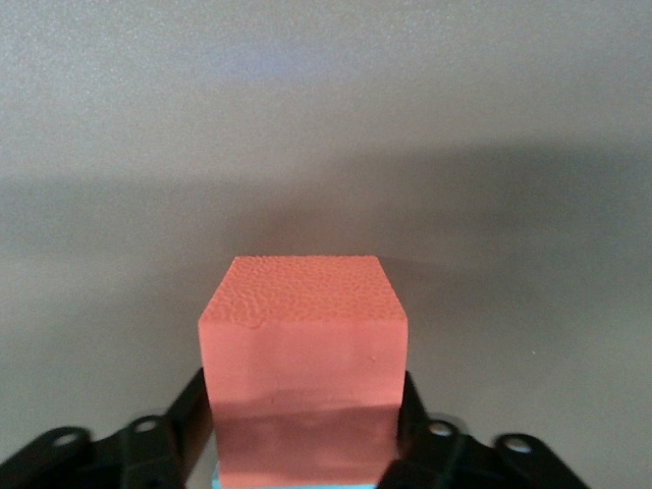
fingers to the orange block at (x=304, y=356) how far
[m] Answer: I'd put it at 0.06m.
